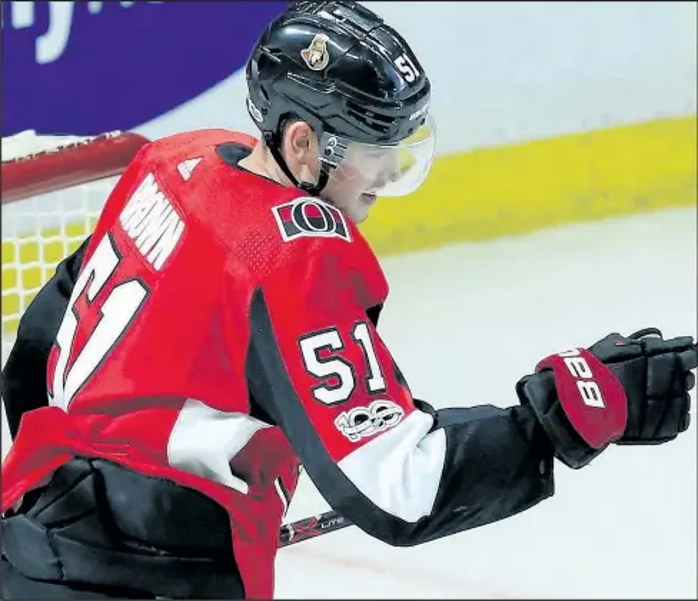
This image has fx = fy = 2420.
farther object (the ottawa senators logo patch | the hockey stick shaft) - the hockey stick shaft
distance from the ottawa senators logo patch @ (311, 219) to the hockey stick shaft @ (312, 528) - 0.71 m
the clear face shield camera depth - 3.50 m
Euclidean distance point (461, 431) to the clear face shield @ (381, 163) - 0.42 m
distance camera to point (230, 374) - 3.42 m
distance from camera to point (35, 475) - 3.56 m
